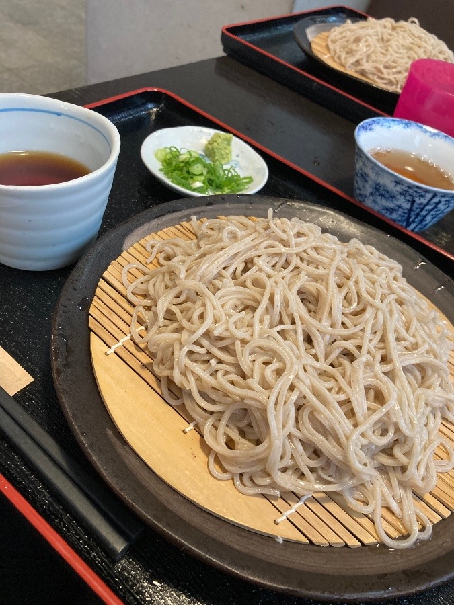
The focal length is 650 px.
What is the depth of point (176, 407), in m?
0.33
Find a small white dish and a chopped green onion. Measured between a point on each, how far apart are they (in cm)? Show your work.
Small white dish: pixel (197, 144), depth ≈ 47.8 cm
Chopped green onion: pixel (199, 172), depth ≈ 44.6 cm
Offset across the image ≈ 2.7 cm
Depth offset = 47.8 - 44.6 = 3.2 cm
Distance = √(offset across the image² + depth offset²) = √(2.7² + 3.2²) = 4.2 cm
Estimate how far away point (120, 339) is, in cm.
33.7
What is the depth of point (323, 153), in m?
0.53
